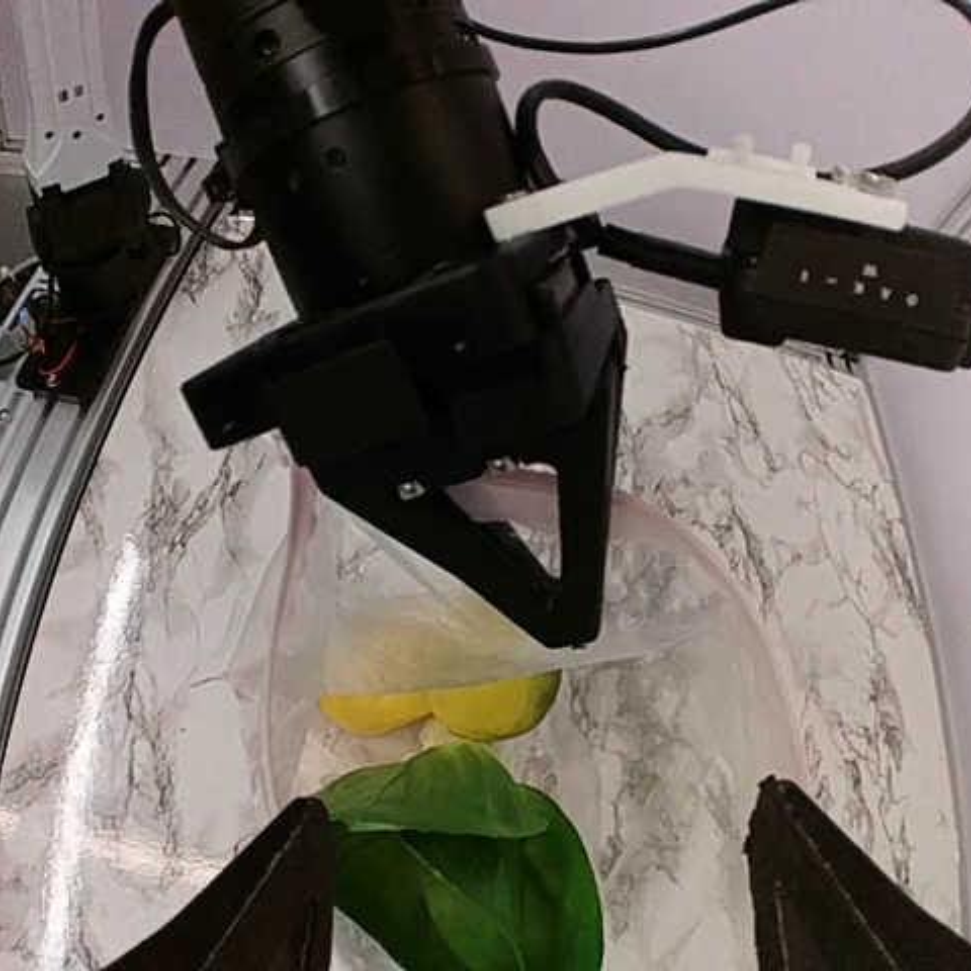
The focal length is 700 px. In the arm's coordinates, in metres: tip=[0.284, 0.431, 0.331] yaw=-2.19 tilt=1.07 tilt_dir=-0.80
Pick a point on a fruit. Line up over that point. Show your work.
Fruit: pixel (502, 709)
Going straight down, the gripper lands at: (356, 869)
Gap right in the picture ≈ 0.052 m
Gap up in the picture ≈ 0.075 m
Picture right, in the arm's axes = (cos(yaw), sin(yaw)) = (cos(-2.19), sin(-2.19)) = (-0.580, -0.814)
Picture up, in the arm's axes = (-sin(yaw), cos(yaw)) = (0.814, -0.580)
Move = gap right × picture right + gap up × picture up = 0.052 × (-0.580, -0.814) + 0.075 × (0.814, -0.580) = (0.031, -0.086) m
Goal = tip + move = (0.284, 0.431) + (0.031, -0.086) = (0.315, 0.345) m
Length of the move = √(0.031² + (-0.086)²) = 0.091 m
Already lined up (within 0.02 m)? 0.091 ≥ 0.02, so no
